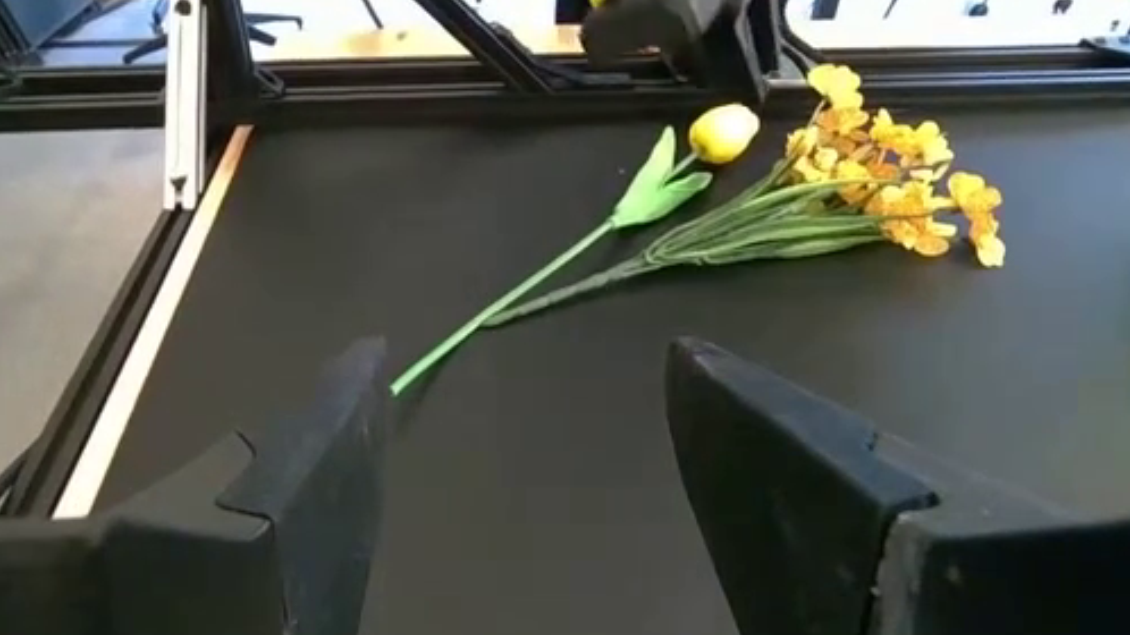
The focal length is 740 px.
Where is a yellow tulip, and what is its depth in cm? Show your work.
Position in the image: (720, 130)
Opposite edges: (703, 113), (743, 153)
Size in pixels = √((743 - 703)² + (153 - 113)²) = 57 px
Physical size ≈ 3.7 cm
Depth = focal length · physical size / size in pixels = 740 · 3.7 / 57 = 48.0 cm
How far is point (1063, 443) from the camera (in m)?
0.314
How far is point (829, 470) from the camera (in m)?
0.068
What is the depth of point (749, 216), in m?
0.424
